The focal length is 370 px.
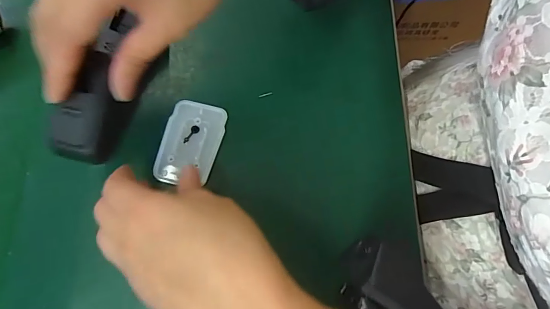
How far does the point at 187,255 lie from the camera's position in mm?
169

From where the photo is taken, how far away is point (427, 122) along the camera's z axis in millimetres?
317

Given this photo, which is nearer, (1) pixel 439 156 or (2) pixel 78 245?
(2) pixel 78 245

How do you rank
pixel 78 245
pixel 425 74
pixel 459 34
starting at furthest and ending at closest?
pixel 459 34 → pixel 425 74 → pixel 78 245

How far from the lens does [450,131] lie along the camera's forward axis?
0.978 feet

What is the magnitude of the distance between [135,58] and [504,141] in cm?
21.5

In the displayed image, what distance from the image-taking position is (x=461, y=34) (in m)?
0.930

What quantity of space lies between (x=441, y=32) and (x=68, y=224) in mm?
941

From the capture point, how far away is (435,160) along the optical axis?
0.296m

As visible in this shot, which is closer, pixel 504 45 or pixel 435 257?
pixel 504 45

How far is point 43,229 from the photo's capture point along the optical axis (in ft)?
0.869

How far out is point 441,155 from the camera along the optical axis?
29.7cm

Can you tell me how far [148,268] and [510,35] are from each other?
0.227m

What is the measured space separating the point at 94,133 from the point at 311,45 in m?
0.193

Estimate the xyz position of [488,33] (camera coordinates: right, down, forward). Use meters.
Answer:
(0.133, -0.075, 0.229)

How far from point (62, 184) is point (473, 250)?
31.5 cm

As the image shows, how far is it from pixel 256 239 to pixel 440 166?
0.181 m

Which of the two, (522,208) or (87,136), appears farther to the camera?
(87,136)

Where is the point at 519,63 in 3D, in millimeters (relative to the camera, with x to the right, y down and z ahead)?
(128, -47, 193)

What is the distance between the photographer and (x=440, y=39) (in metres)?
0.945

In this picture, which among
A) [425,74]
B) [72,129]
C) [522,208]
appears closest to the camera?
[522,208]

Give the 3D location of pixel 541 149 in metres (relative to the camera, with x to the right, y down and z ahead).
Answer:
(0.131, -0.002, 0.181)

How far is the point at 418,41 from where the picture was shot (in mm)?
954
